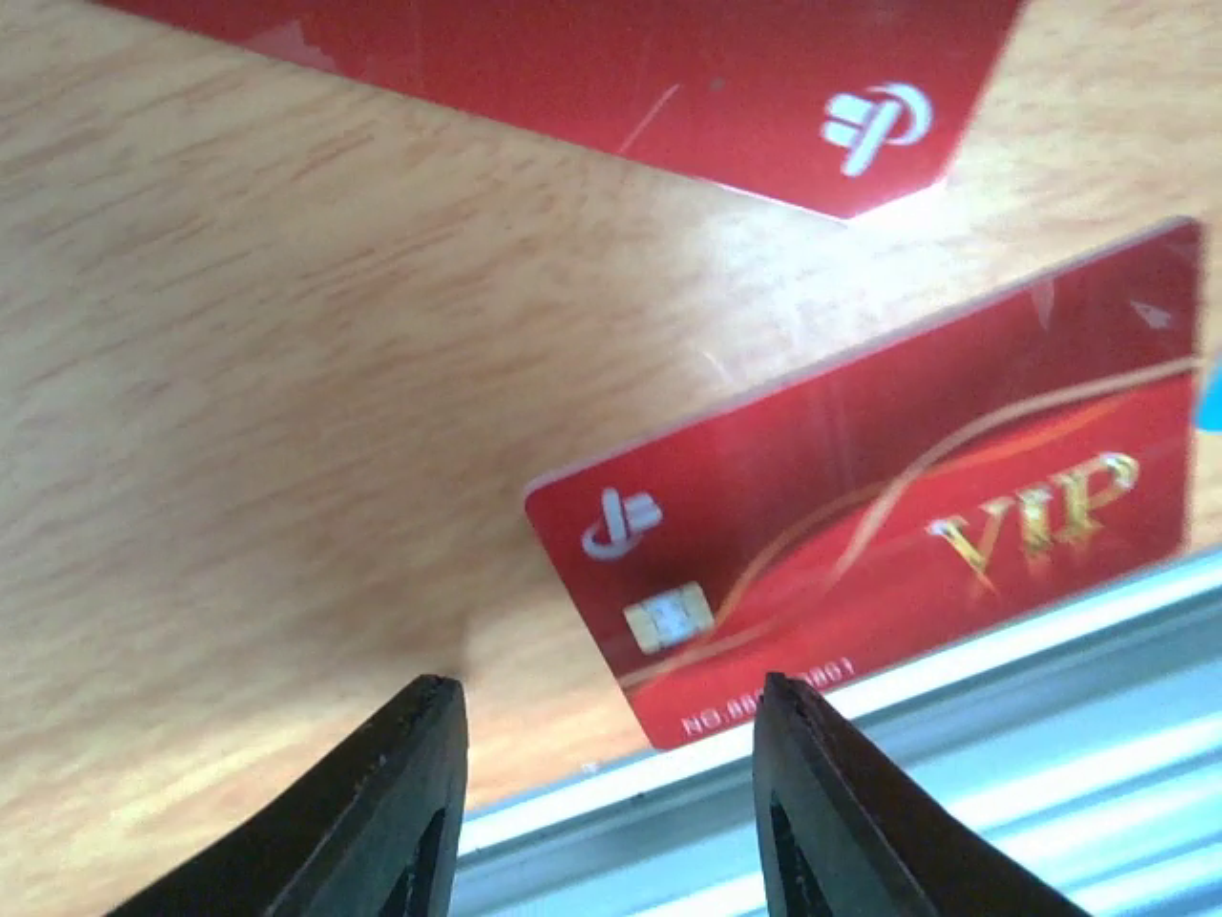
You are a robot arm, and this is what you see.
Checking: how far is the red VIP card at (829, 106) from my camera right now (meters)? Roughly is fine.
0.07
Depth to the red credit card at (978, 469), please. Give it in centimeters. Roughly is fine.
10
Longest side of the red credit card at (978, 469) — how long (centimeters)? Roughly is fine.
8
